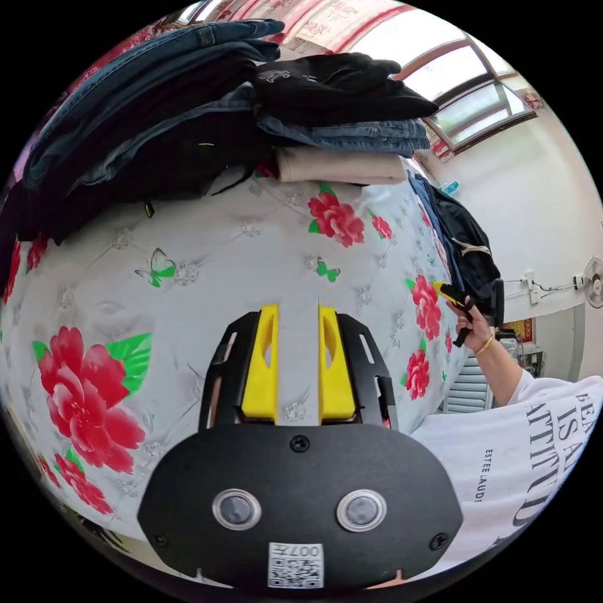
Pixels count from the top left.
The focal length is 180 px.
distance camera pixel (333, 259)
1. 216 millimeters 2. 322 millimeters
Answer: 2. 322 millimeters
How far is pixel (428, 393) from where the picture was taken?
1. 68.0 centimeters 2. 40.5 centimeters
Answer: 2. 40.5 centimeters
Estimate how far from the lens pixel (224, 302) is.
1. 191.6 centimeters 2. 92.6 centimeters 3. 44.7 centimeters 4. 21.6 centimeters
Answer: 4. 21.6 centimeters
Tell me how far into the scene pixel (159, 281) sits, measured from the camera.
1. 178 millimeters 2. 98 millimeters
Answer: 1. 178 millimeters
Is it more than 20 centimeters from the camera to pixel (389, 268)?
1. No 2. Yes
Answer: 2. Yes
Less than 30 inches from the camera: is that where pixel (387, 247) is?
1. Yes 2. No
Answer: 1. Yes
